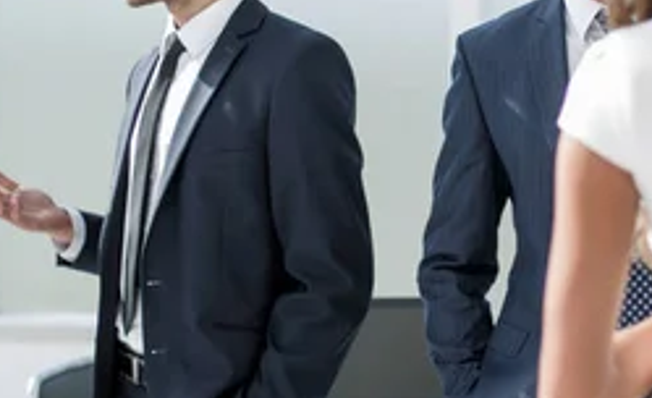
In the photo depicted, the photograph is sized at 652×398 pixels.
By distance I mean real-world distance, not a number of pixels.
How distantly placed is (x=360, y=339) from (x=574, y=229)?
289cm

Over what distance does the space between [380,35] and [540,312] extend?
356cm

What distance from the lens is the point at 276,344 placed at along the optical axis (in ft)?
9.29

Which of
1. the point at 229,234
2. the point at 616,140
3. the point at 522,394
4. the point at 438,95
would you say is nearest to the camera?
the point at 616,140

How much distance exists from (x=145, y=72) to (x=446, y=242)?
0.82 meters

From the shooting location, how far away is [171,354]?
2.86m

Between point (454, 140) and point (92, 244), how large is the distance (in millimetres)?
949

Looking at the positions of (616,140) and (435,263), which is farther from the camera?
(435,263)

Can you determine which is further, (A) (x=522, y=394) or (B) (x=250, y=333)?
(B) (x=250, y=333)

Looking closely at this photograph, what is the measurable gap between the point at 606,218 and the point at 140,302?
4.92 feet

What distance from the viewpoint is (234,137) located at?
286 cm

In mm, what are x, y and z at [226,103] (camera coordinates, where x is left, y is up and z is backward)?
(165, 159, -2880)

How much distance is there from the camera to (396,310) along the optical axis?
4.51 m

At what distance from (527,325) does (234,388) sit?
640mm

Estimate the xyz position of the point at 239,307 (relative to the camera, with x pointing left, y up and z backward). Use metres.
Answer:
(0.14, -0.18, -2.88)

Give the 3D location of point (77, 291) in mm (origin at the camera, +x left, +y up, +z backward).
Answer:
(864, -322, -6125)

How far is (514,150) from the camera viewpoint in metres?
2.49

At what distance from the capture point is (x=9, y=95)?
20.1 feet

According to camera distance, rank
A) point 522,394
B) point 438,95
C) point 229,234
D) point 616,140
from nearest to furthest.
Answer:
point 616,140, point 522,394, point 229,234, point 438,95

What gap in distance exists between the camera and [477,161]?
253cm

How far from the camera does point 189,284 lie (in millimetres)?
2861

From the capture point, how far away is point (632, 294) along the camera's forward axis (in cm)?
236

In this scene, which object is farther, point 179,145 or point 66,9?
point 66,9
